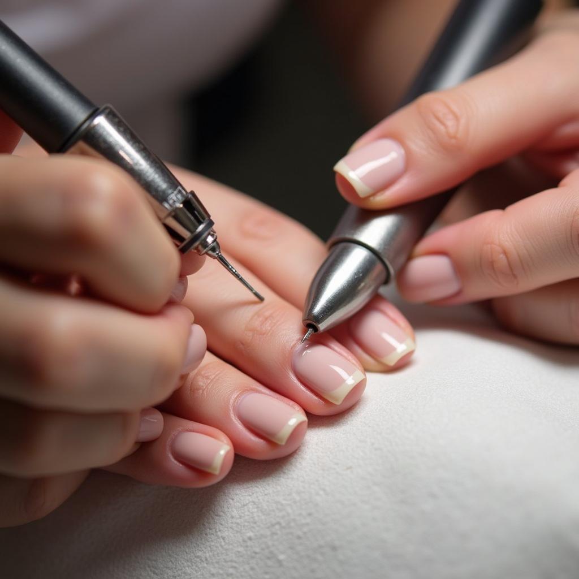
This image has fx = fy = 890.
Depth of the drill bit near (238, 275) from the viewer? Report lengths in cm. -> 15.3 cm
